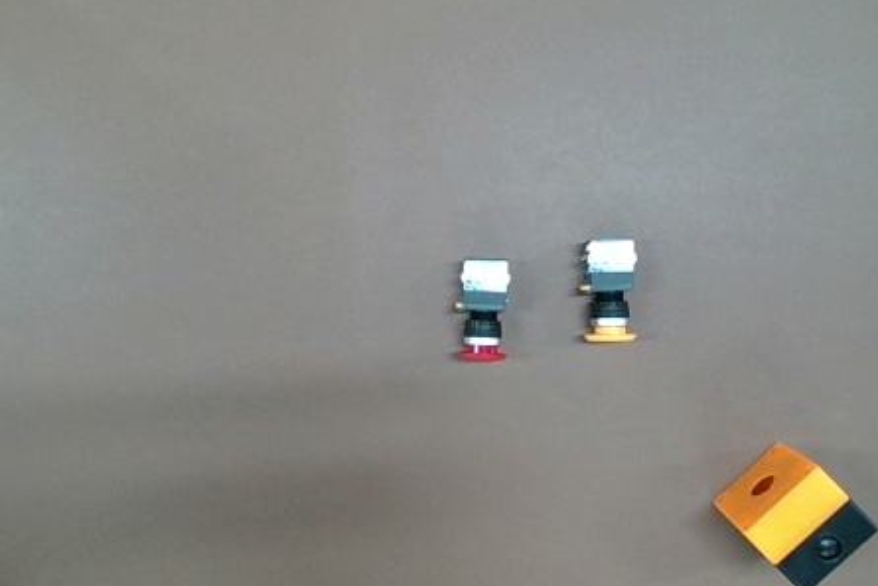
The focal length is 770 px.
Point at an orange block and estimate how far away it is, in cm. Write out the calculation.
Location: (786, 496)
Edge pixels: (744, 534), (818, 466)
Apparent size = sqrt((818 - 744)^2 + (534 - 466)^2) = 100 px
True size ≈ 7.0 cm
Distance = focal length * true size / apparent size = 770 * 7.0 / 100 = 53.9 cm
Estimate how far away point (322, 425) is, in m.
0.615
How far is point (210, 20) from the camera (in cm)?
58.4
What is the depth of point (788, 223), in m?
0.583
